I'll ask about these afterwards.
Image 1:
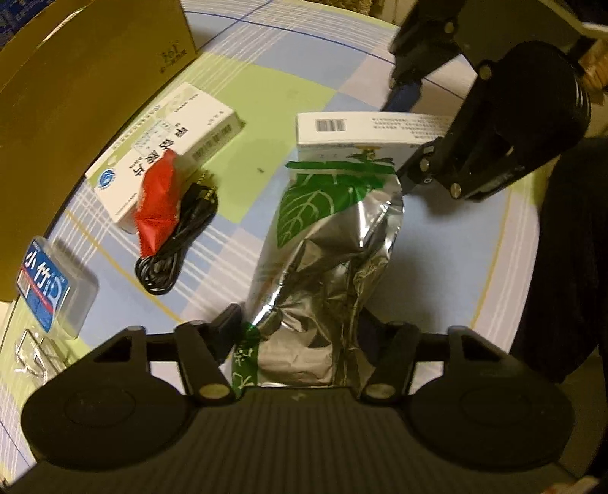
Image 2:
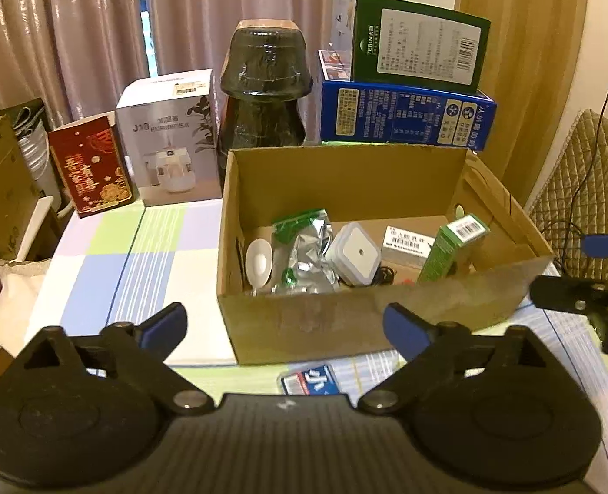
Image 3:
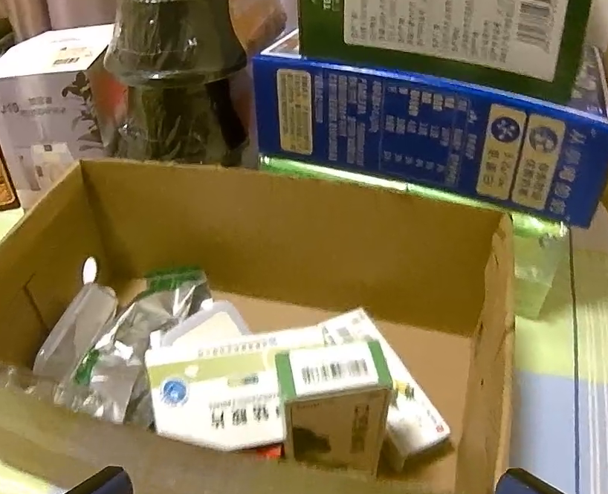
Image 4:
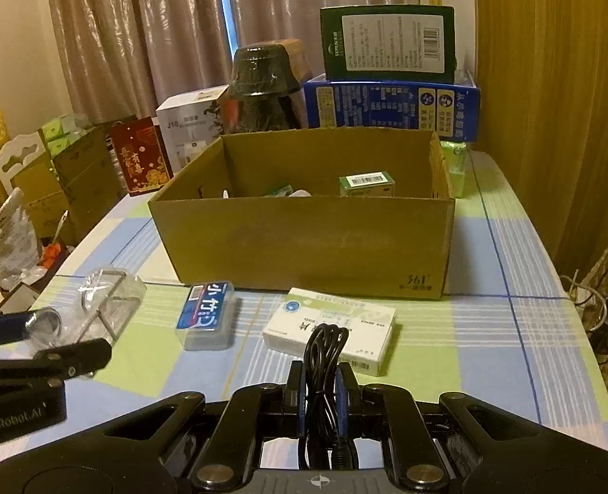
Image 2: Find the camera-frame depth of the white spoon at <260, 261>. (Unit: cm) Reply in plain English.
The depth is 39.9cm.

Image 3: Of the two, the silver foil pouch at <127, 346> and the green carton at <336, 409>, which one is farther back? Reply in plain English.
The silver foil pouch, it's more distant.

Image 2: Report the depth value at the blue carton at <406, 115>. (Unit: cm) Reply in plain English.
Estimated at 42.7cm.

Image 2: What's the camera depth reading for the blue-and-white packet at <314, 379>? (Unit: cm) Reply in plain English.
It's 28.7cm away.

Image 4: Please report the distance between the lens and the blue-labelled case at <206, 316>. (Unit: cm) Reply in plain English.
It's roughly 36.9cm from the lens.

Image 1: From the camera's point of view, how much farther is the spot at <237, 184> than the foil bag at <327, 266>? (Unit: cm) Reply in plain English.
The spot at <237, 184> is 7.1cm farther back.

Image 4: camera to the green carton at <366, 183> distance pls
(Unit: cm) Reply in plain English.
37.4cm.

